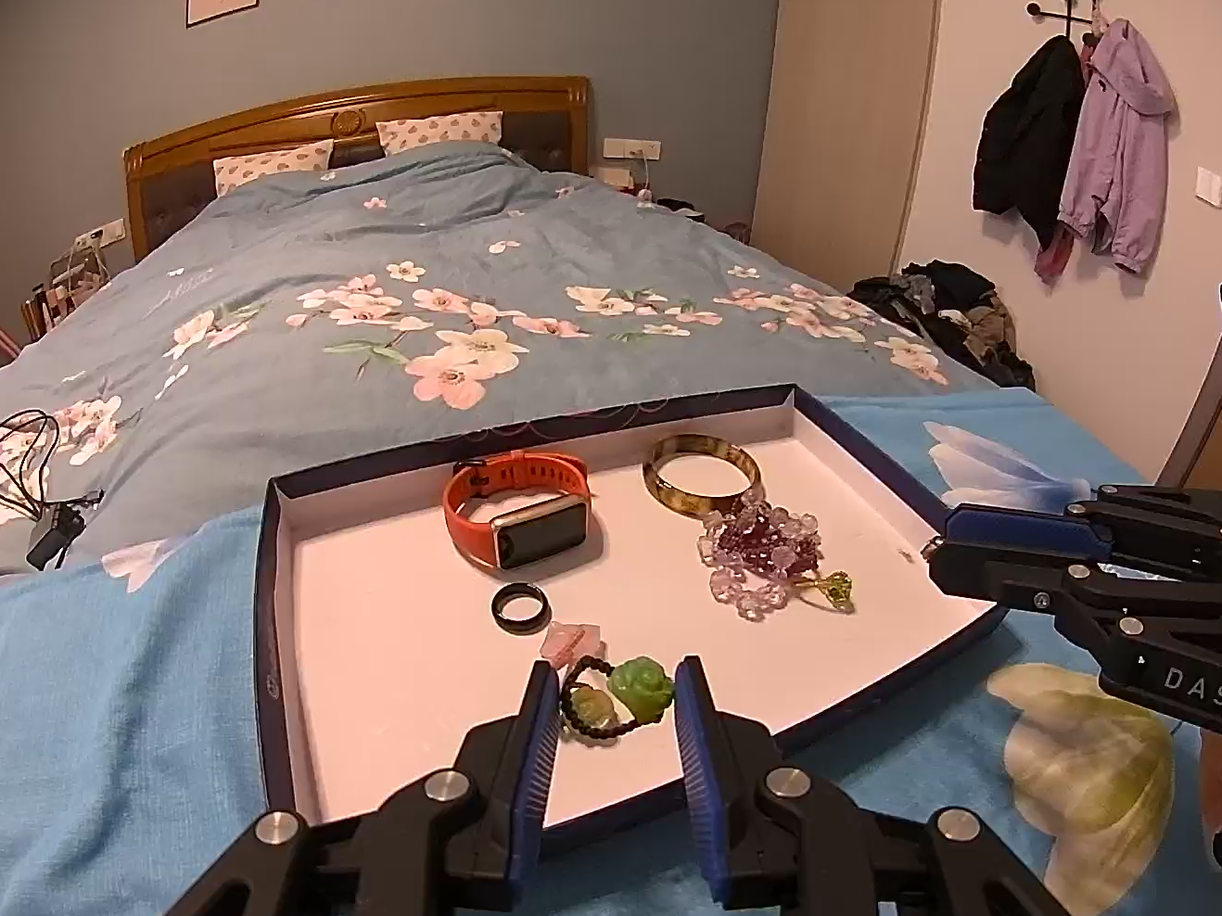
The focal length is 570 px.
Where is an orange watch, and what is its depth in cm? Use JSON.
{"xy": [542, 529], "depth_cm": 23.3}
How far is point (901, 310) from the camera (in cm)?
146.2
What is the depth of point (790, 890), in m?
0.064
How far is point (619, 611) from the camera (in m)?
0.225
